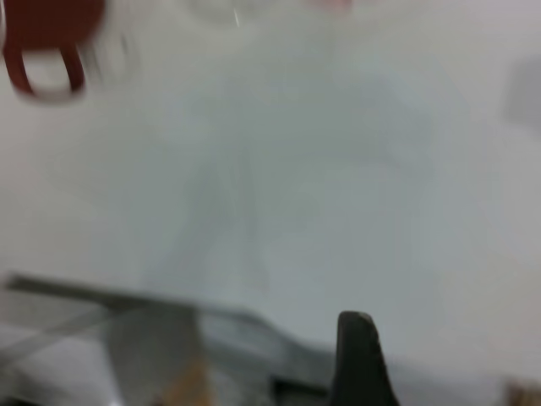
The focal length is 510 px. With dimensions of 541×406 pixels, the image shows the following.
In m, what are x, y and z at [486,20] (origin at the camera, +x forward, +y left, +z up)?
(0.277, -0.117, 0.100)

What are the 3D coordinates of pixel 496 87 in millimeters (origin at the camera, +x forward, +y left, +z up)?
(290, -129, 67)

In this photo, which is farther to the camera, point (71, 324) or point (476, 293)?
point (71, 324)

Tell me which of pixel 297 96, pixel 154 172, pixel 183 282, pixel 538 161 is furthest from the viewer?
pixel 183 282

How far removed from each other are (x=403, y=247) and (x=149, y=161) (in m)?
0.218

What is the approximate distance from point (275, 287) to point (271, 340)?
60 mm

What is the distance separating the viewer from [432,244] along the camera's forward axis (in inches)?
13.83

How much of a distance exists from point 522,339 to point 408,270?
87 millimetres

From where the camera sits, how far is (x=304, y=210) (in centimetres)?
38.5

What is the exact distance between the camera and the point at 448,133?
1.027 feet

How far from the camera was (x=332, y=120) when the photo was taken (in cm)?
34.3

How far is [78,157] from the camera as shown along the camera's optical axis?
18.54 inches

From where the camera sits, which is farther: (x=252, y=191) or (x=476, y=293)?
(x=252, y=191)

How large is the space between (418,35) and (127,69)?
0.222 metres

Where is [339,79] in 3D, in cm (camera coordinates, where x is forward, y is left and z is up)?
(32.8, -4.7, 8.2)

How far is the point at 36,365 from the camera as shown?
0.621 metres

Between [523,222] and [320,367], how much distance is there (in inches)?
8.45

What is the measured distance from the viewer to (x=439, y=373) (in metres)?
0.395

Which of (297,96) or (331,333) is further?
(331,333)

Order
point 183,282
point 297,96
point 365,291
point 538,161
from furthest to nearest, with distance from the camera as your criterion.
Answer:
point 183,282 > point 365,291 > point 297,96 > point 538,161

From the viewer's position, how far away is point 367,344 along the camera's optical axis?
105 millimetres

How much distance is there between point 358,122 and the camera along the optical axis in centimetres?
33.5

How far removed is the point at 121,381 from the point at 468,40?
481 millimetres
